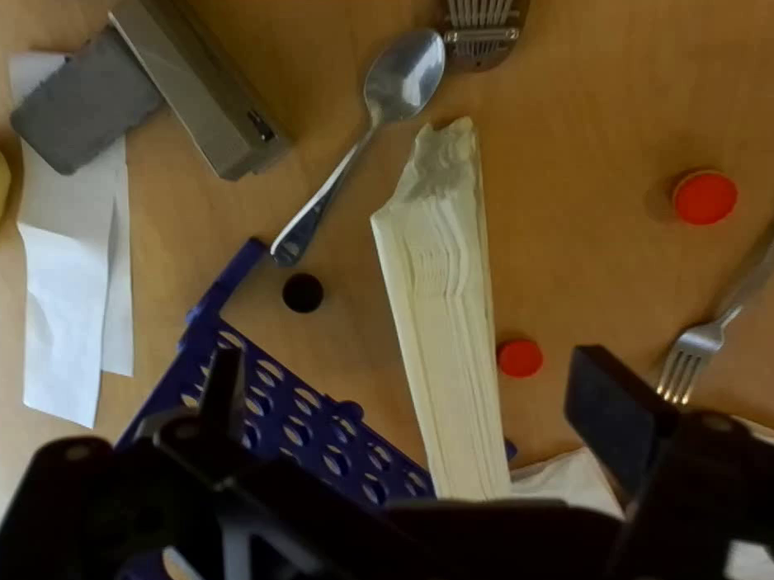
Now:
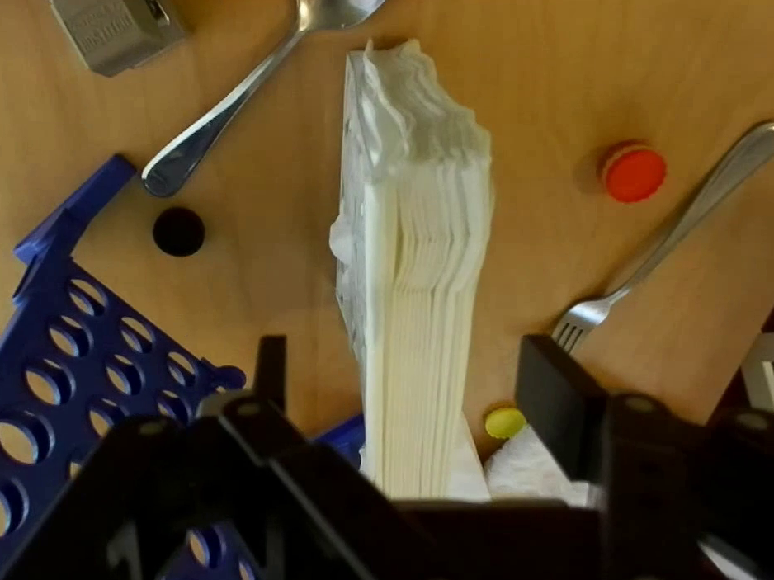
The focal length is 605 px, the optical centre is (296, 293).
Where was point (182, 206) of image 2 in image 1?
[304, 272]
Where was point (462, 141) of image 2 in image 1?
[447, 181]
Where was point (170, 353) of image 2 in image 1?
[296, 389]
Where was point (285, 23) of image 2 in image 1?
[362, 123]
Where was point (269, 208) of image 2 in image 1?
[371, 266]
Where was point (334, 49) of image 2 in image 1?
[405, 136]
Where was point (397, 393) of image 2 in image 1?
[438, 385]
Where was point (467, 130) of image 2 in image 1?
[456, 174]
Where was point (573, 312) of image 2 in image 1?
[683, 339]
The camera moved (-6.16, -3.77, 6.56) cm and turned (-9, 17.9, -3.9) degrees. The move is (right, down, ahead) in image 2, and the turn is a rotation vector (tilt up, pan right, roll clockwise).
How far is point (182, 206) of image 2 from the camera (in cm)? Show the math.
Match in image 1: (304, 272)
Lens distortion: small
Corrected for the turn = (304, 272) rotated by (9, -17.9, 3.9) degrees = (112, 165)
Parallax in x = 112 - 182 = -70 px
Pixels from centre = 112 - 296 = -184 px
Depth = (focal length × move right - pixels from centre × move ahead) / parallax = (605 × (-6.16) - (-184) × 6.56) / (-70) = (-3726.8 - (-1207.04)) / (-70) = -2519.76 / (-70) = 36.0 cm
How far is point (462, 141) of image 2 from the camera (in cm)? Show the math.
Match in image 1: (447, 181)
Lens distortion: small
Corrected for the turn = (447, 181) rotated by (9, -17.9, 3.9) degrees = (267, 88)
Parallax in x = 267 - 462 = -195 px
Pixels from centre = 267 - 296 = -29 px
Depth = (focal length × move right - pixels from centre × move ahead) / parallax = (605 × (-6.16) - (-29) × 6.56) / (-195) = (-3726.8 - (-190.24)) / (-195) = -3536.56 / (-195) = 18.1 cm
